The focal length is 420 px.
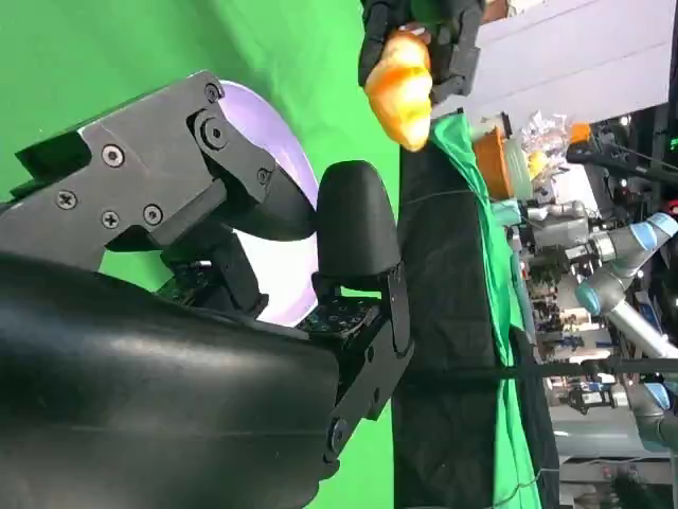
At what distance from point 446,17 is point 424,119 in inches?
2.88

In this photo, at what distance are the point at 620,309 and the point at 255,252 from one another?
109.4 centimetres

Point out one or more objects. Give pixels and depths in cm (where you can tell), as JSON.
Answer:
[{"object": "green counter", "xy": [118, 54]}, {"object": "orange-glazed bread roll", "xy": [400, 85], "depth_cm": 30.1}, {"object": "lilac plate", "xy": [278, 138], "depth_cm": 35.4}]

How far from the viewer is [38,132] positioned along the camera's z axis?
0.662 ft

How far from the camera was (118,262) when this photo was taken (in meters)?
0.23

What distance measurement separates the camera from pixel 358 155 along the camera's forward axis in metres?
0.57

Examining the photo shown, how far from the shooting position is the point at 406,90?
0.30 meters

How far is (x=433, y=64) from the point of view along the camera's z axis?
332mm

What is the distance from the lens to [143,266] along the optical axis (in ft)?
0.81

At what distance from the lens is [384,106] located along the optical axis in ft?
1.01

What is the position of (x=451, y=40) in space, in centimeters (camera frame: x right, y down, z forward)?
(8.7, -16.8, 31.8)

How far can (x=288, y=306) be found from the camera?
313 mm

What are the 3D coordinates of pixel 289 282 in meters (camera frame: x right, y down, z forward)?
(-0.038, 0.019, 0.325)
